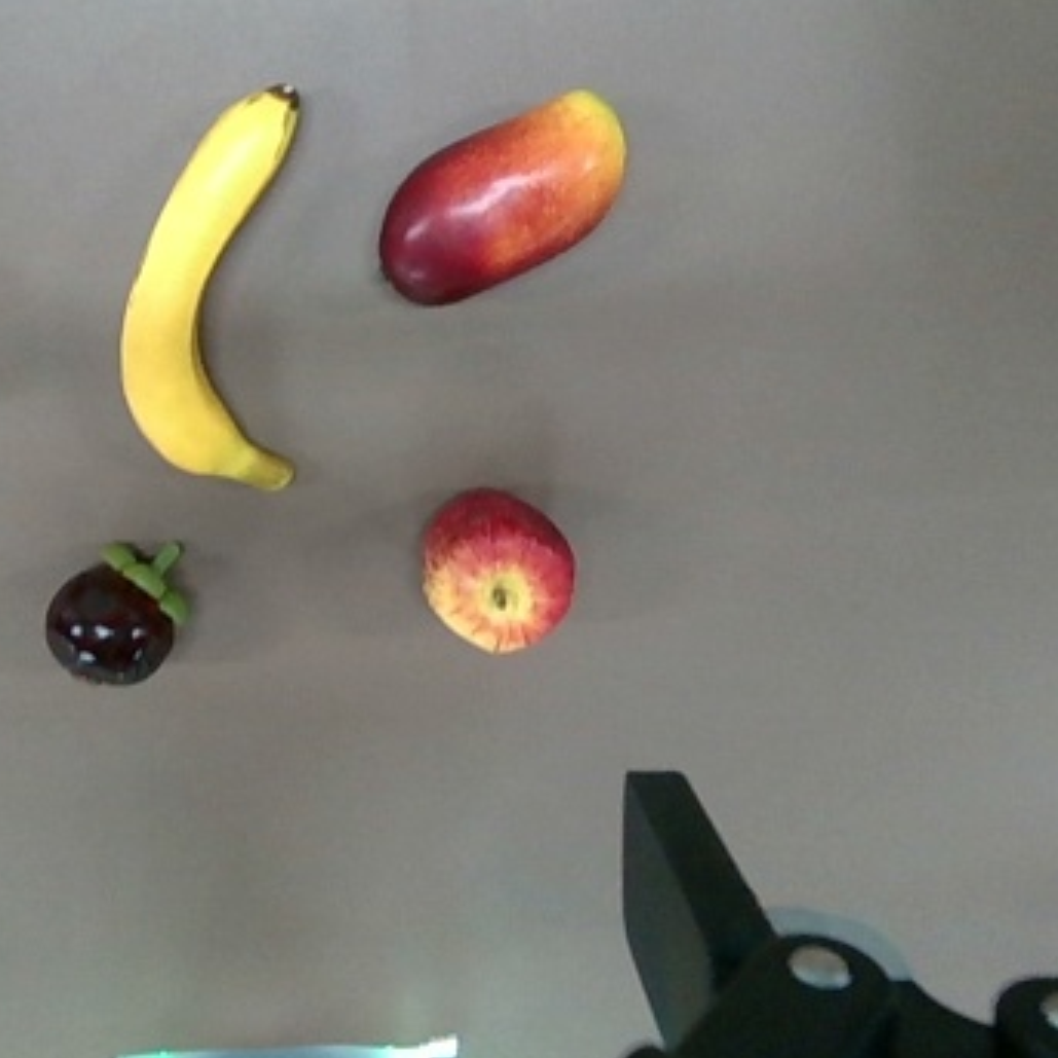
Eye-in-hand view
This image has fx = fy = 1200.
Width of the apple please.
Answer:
7.5 centimetres.
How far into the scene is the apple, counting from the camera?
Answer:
54.0 centimetres.
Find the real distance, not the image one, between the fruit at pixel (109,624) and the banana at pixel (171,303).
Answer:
15.3 centimetres.
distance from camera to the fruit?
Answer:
55.6 centimetres.
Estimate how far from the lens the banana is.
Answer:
53.9 centimetres.
